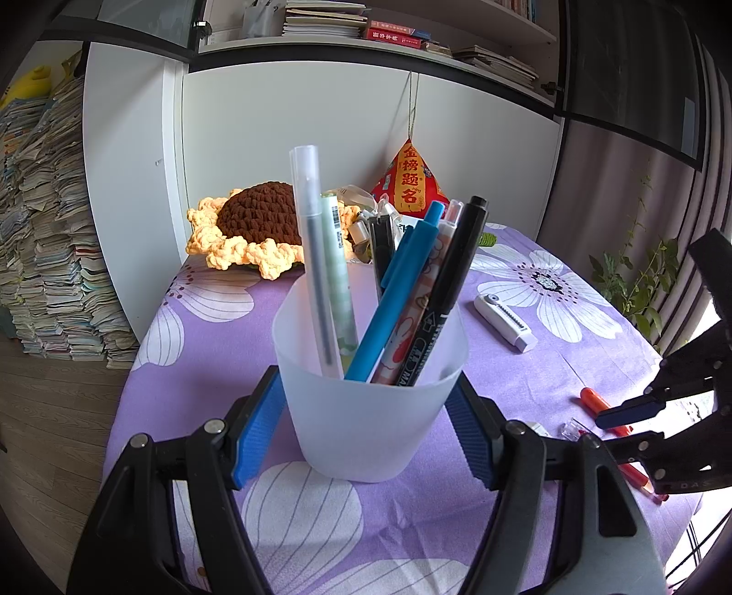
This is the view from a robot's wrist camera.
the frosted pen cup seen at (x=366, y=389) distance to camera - 7.6 cm.
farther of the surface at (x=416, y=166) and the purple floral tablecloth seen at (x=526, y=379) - The surface at (x=416, y=166).
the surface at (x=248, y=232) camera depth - 25.2 cm.
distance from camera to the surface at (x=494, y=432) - 7.3 cm.
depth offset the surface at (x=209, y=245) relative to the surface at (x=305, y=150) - 15.0 cm.
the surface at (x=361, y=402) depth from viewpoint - 8.0 cm.
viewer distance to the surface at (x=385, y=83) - 48.5 cm.
